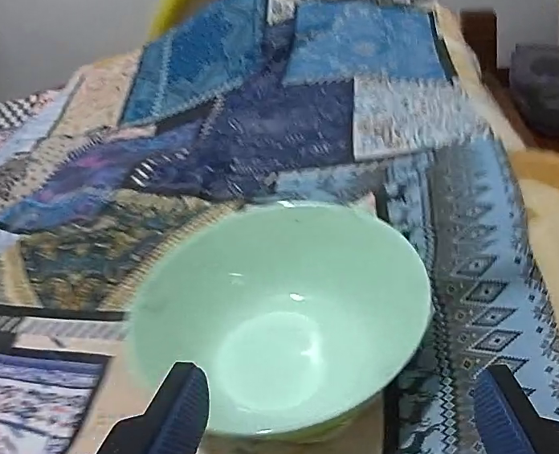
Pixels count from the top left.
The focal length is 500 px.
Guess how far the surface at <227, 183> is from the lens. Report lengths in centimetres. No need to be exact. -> Around 44 centimetres.
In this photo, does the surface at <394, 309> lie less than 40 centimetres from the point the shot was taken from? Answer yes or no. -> yes
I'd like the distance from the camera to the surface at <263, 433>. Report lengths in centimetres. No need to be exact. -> Approximately 18 centimetres.
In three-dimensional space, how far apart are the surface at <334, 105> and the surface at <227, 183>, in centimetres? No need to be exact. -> approx 14 centimetres
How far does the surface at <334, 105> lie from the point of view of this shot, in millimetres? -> It's about 485 millimetres away.
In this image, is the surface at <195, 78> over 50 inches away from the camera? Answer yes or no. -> no
